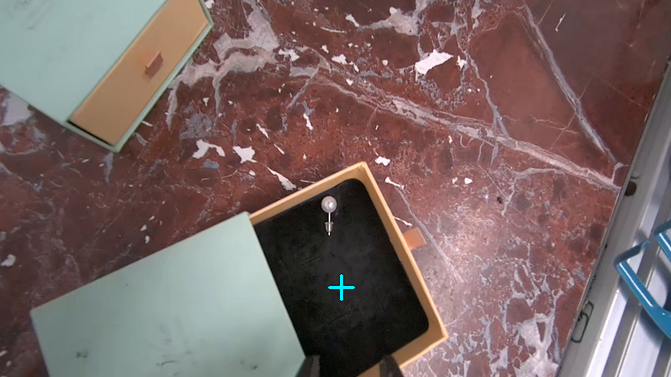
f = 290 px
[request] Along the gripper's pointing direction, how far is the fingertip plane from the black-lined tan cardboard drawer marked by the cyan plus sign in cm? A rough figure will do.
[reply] 5 cm
